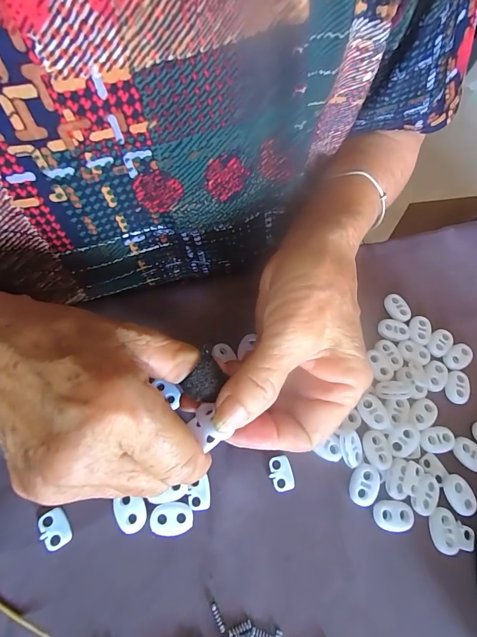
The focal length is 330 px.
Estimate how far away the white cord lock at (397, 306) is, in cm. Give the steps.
Edge pixels: (387, 295), (406, 321)
Real span ≈ 2.4 cm
Apparent span = √((406 − 387)² + (321 − 295)²) = 32 px
Distance = focal length × real span ÷ apparent span = 330 × 2.4 ÷ 32 = 24.8 cm
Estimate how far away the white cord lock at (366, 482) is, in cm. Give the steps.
Edge pixels: (364, 462), (364, 507)
Real span ≈ 2.6 cm
Apparent span = 507 − 462 = 45 px
Distance = focal length × real span ÷ apparent span = 330 × 2.6 ÷ 45 = 19.1 cm
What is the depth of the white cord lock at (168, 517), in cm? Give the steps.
Edge pixels: (149, 519), (193, 519)
Real span ≈ 2.4 cm
Apparent span = 193 − 149 = 44 px
Distance = focal length × real span ÷ apparent span = 330 × 2.4 ÷ 44 = 18.0 cm
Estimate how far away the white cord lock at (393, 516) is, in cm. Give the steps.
Edge pixels: (373, 516), (414, 516)
Real span ≈ 2.4 cm
Apparent span = 414 − 373 = 41 px
Distance = focal length × real span ÷ apparent span = 330 × 2.4 ÷ 41 = 19.3 cm
